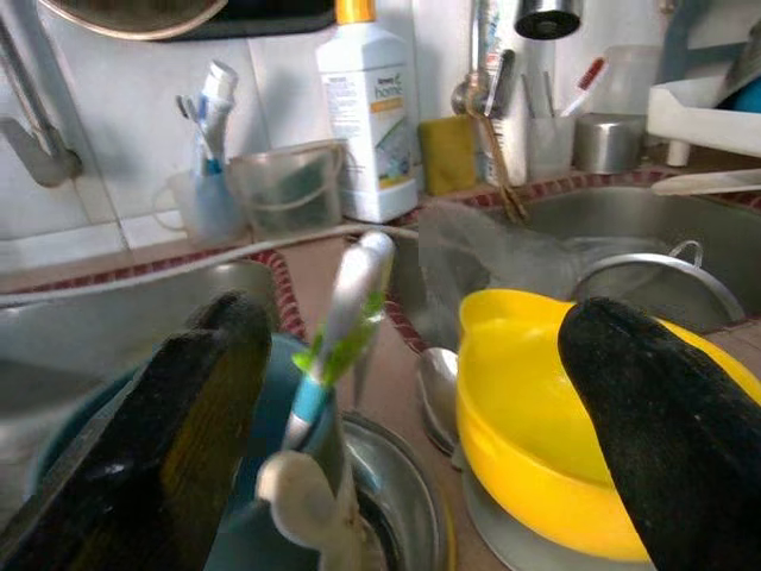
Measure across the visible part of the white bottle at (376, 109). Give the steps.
True span ~ 8.1 cm
Edges: (329, 113), (404, 107)
Apparent span = sqrt((404 - 329)**2 + (113 - 107)**2) = 75 px
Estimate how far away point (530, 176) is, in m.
0.615
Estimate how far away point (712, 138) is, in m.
0.517
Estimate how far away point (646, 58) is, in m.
0.601
